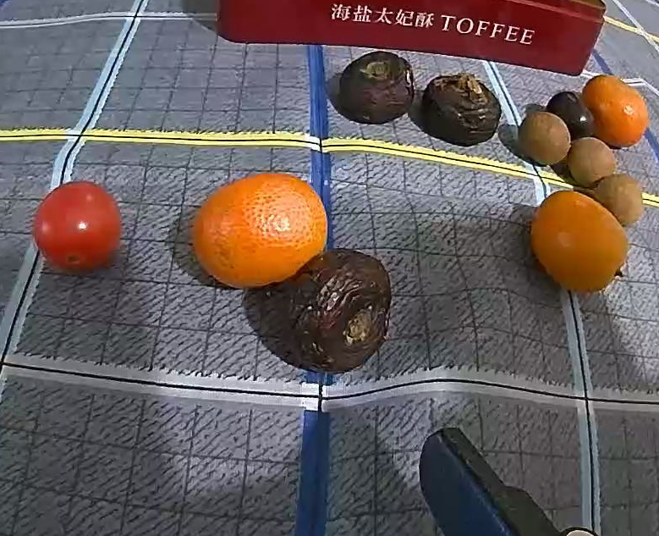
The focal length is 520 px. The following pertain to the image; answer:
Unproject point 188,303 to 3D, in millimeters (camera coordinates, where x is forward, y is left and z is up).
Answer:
(166, 46, -12)

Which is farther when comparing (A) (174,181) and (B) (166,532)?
(A) (174,181)

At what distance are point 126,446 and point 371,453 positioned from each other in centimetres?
7.2

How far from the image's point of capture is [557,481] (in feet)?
0.493

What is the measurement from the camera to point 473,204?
0.690 ft

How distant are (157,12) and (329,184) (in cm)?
16.6

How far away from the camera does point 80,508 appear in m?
0.123

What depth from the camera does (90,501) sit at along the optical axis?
4.92 inches

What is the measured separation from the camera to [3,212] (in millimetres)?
174

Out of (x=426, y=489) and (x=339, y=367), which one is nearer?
(x=426, y=489)

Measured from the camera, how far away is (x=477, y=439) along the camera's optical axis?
14.8 centimetres

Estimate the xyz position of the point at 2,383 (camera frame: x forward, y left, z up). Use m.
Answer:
(0.139, 0.102, -0.037)

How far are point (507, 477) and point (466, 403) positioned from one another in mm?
27

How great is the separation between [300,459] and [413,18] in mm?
224

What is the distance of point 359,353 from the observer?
152mm

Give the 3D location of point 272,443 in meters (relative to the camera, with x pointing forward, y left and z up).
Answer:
(0.144, 0.015, -0.051)

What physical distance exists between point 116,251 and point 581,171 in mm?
205

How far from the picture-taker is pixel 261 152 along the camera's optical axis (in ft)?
0.680

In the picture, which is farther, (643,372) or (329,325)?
(643,372)

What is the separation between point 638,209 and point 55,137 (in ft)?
0.865

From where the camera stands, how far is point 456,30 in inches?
10.34

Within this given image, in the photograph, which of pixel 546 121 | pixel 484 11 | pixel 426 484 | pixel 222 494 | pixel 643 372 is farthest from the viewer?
pixel 484 11

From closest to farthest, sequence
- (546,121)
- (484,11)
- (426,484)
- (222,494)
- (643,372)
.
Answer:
(426,484)
(222,494)
(643,372)
(546,121)
(484,11)
